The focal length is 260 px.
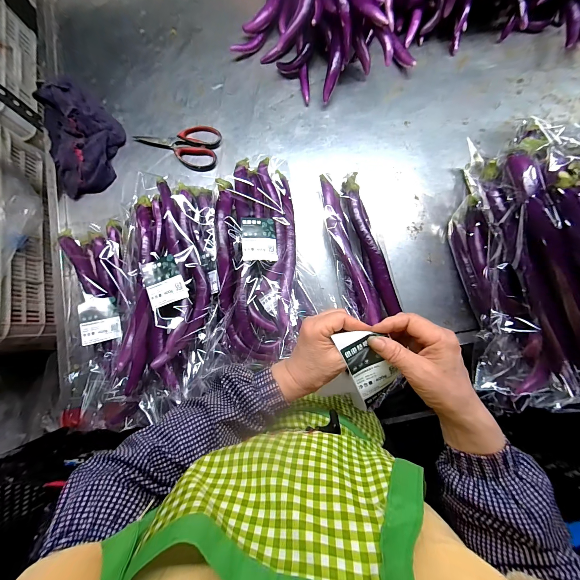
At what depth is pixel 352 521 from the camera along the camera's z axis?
0.173 metres

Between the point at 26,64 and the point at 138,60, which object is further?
the point at 26,64

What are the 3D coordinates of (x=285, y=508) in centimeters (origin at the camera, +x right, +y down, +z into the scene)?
(-0.3, 15.4, 18.4)

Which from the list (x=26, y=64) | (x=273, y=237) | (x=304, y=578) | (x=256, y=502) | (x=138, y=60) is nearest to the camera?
(x=304, y=578)

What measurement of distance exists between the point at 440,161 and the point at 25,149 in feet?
3.870

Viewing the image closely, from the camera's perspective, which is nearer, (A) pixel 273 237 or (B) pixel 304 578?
(B) pixel 304 578

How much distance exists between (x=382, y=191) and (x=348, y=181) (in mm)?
97

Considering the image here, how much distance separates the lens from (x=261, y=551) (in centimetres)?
17.0

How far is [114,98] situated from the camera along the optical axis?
60.7 cm

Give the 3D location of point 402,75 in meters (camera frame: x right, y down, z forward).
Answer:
(0.247, -0.470, 0.575)

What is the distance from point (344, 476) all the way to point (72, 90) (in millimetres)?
853

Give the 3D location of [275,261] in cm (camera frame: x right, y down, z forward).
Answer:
(-2.4, -4.8, 45.3)

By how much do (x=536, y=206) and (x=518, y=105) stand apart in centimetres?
38.8

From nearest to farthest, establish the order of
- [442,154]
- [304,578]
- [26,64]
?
[304,578], [442,154], [26,64]

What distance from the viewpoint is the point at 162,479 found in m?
0.261

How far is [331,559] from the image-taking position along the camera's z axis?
0.158 metres

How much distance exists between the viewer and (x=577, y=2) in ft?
1.712

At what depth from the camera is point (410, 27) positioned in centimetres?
54.9

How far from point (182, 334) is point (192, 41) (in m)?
0.675

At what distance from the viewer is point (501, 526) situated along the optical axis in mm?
260

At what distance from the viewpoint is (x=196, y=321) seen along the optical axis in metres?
0.458

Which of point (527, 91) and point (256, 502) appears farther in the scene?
point (527, 91)

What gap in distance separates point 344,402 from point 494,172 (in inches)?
17.46
